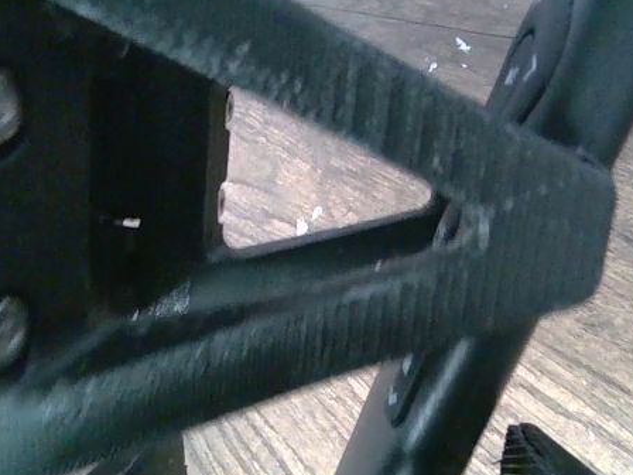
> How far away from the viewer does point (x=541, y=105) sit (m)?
roughly 0.065 meters
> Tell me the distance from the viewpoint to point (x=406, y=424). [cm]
roughly 7.7 centimeters
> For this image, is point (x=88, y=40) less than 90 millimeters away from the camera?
yes
